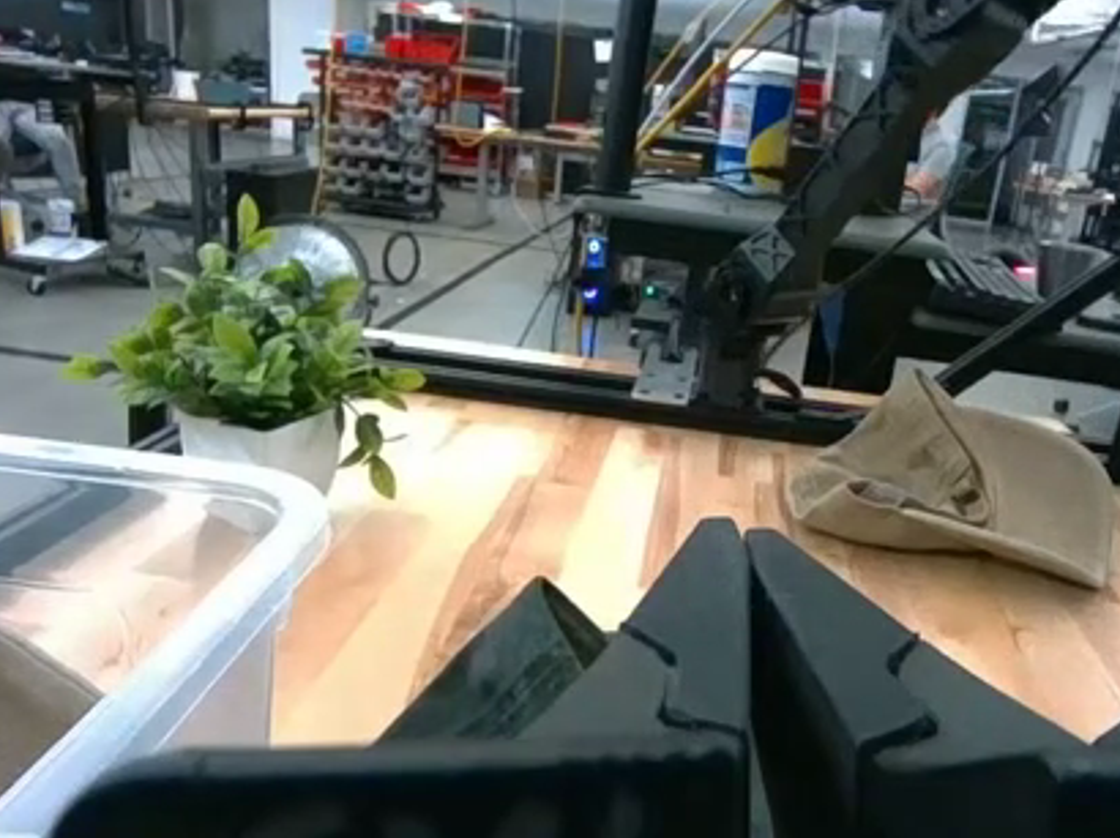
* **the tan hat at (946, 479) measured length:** 19 cm
